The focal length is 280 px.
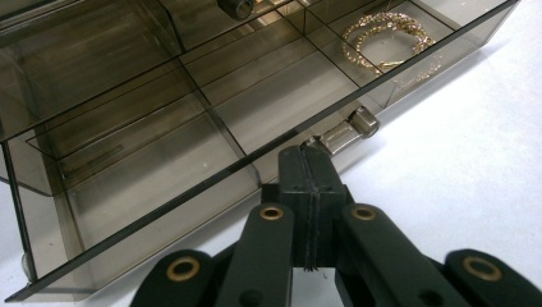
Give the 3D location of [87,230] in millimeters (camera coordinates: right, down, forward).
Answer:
(-79, 33, 119)

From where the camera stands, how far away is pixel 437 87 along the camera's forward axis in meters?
0.146

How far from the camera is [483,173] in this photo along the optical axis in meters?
0.122

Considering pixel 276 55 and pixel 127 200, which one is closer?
pixel 127 200

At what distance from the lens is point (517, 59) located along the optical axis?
0.500 feet

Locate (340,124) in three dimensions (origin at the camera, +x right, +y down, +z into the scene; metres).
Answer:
(0.026, -0.011, 0.105)

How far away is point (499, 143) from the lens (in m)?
0.129

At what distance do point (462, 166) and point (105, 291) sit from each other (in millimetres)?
151

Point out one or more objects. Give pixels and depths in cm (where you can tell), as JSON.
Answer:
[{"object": "bottom drawer", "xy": [192, 154], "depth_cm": 13.4}, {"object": "gold chain", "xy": [389, 41]}]

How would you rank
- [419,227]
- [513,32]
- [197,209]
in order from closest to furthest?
1. [197,209]
2. [419,227]
3. [513,32]

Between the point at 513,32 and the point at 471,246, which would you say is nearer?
the point at 471,246

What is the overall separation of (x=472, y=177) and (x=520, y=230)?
26 mm

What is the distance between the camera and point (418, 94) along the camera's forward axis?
0.144 meters

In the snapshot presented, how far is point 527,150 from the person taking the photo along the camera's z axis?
126 mm

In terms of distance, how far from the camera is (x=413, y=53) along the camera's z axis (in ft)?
0.515

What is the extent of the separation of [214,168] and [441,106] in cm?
11.8

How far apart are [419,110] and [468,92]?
0.030 m

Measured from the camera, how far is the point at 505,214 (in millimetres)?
114
